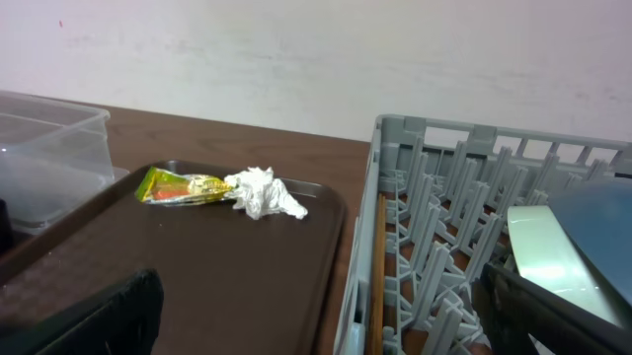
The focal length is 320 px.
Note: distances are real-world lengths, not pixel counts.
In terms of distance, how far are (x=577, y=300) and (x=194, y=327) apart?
26.8 cm

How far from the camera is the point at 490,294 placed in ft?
0.292

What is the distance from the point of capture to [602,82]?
478 millimetres

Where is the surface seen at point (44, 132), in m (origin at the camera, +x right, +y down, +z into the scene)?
(-0.385, -0.062, 0.455)

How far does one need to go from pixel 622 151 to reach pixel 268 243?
0.465 metres

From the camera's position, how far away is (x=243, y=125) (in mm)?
649

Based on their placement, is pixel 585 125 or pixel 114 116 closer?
pixel 585 125

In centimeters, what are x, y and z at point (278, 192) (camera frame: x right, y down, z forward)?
(-4.3, 2.1, 40.2)

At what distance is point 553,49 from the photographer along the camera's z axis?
1.555 ft

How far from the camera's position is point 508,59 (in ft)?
1.616

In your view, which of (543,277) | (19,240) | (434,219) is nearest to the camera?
(543,277)

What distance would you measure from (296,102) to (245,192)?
27.7 centimetres

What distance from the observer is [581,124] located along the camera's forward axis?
51.0cm

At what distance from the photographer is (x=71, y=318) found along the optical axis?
2.51 inches

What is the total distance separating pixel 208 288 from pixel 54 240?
0.184m

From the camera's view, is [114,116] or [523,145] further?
[114,116]

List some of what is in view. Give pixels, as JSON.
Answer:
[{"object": "thin wooden chopstick", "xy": [378, 266]}]

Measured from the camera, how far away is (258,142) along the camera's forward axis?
58.6 centimetres
